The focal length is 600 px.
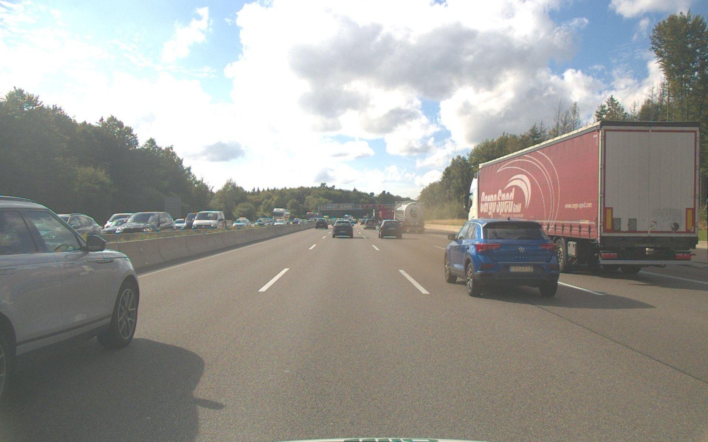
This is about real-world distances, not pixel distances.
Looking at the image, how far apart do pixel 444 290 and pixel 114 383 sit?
838 cm

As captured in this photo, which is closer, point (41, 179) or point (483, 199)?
point (483, 199)

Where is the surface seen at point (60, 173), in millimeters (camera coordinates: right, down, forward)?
(-34932, -4879, 69535)

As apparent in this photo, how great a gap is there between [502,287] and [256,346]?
5.00 m

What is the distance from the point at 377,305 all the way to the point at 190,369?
16.6 ft

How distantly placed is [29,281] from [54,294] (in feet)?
1.49

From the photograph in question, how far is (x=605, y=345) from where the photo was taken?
7343 mm

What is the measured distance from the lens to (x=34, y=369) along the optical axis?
16.7 feet

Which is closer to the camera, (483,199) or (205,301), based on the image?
(205,301)

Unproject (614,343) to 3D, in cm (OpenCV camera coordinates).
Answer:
(318, 150, 742)

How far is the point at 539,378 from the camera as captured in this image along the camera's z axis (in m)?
5.76

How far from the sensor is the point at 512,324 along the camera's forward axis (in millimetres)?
8810

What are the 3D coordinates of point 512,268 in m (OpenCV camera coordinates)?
(2.67, 0.85, 10.41)

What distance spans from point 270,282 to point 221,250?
14.3 metres

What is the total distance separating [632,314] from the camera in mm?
9734

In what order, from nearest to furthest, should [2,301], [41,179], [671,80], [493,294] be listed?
[2,301] → [493,294] → [41,179] → [671,80]

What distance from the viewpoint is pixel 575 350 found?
6.99 m

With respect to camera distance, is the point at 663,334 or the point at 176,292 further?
the point at 176,292

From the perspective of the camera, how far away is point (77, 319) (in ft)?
18.7

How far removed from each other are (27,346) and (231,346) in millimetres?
2638

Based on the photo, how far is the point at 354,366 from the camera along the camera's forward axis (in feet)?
20.6

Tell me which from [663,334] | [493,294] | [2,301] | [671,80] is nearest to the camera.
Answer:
[2,301]

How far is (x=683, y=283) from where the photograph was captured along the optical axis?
1457 centimetres
